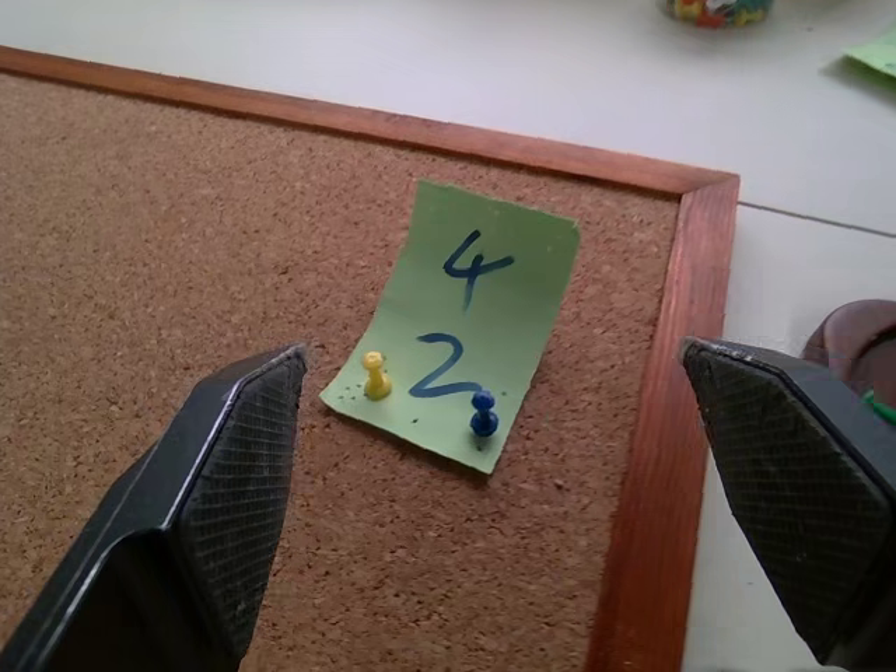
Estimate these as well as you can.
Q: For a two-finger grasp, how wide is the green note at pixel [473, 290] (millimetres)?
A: 51 mm
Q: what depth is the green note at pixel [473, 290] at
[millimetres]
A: 161 mm
